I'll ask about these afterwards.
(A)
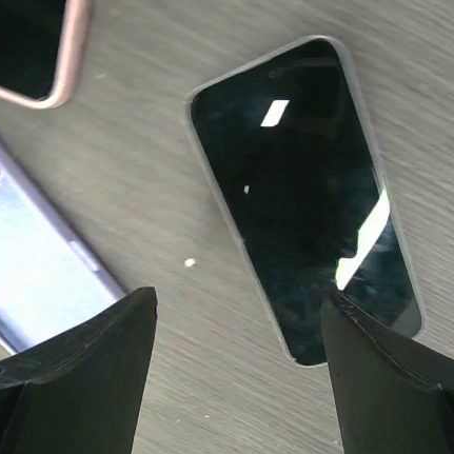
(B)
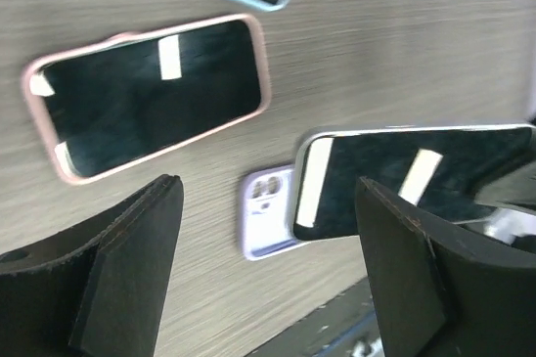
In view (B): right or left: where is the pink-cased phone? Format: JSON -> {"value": "left"}
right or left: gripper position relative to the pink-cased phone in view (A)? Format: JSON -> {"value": "right"}
